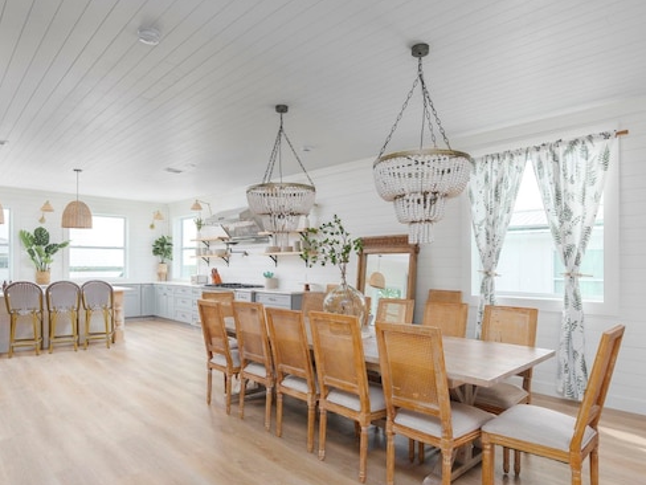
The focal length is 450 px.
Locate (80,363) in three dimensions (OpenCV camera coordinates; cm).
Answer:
(-306, 153, 561)

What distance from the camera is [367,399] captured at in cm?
261

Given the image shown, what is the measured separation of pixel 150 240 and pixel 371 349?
27.9 feet

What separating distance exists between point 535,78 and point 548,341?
8.03 ft

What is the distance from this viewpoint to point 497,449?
3.05 m

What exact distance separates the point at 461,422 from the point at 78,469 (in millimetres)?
2353

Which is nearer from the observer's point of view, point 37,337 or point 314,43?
point 314,43

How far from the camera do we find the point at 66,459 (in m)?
2.92

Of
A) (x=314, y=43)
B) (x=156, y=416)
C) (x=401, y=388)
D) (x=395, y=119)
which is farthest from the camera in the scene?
(x=395, y=119)

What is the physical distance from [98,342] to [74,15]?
563cm

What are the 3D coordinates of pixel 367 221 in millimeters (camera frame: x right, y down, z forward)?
(602, -273, 6030)

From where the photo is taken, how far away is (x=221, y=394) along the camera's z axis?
4.32 m

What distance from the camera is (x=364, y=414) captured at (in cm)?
261

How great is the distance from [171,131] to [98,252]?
19.0ft

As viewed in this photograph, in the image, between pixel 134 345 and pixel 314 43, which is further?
pixel 134 345

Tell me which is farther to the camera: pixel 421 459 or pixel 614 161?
pixel 614 161

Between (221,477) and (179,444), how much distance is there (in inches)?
24.4

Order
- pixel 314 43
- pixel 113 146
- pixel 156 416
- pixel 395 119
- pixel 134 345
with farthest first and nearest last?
pixel 134 345 > pixel 113 146 > pixel 395 119 > pixel 156 416 > pixel 314 43

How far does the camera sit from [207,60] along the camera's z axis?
10.4 feet

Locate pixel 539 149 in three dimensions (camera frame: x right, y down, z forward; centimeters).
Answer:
(213, -92, 439)

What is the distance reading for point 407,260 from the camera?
5406 mm

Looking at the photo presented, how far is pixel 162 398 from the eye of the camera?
13.7 feet

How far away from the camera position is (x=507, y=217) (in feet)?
15.1
